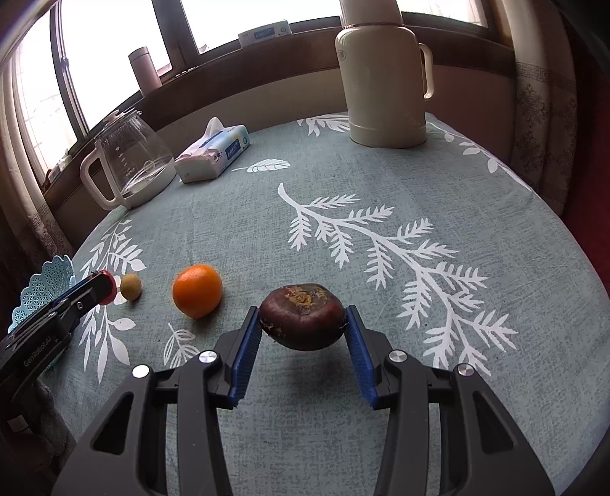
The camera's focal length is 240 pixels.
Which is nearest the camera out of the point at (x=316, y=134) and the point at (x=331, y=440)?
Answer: the point at (x=331, y=440)
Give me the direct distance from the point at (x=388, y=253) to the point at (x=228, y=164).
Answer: approximately 31.8 centimetres
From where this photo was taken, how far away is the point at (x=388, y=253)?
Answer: approximately 16.9 centimetres
